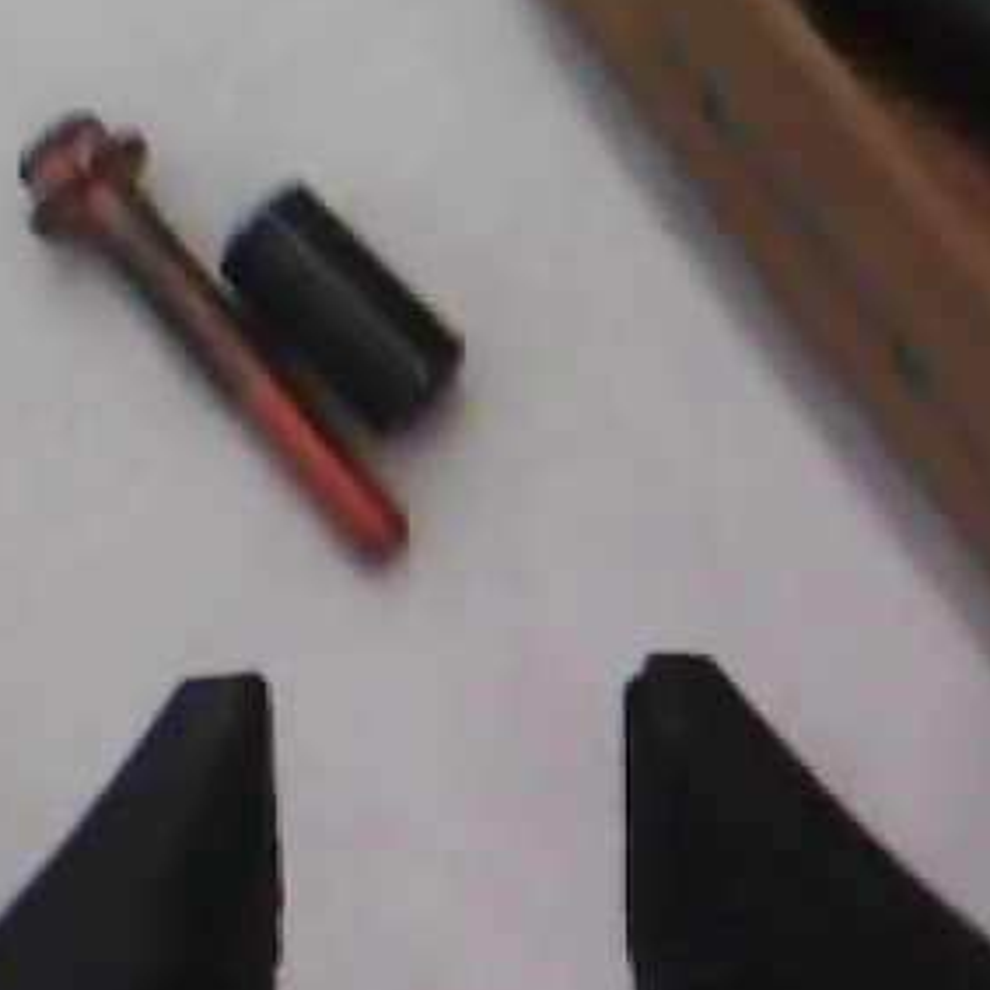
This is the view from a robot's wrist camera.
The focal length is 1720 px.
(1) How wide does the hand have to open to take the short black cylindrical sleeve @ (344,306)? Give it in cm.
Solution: 1.7 cm
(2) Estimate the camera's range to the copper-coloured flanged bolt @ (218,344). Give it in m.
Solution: 0.238 m
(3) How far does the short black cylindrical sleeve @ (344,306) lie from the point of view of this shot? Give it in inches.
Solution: 9.2 in
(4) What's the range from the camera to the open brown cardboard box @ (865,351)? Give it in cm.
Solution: 23.8 cm
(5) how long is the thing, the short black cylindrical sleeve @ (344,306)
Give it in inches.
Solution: 1.5 in
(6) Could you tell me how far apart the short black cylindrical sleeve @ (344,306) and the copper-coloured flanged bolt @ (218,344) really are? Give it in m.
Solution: 0.019 m
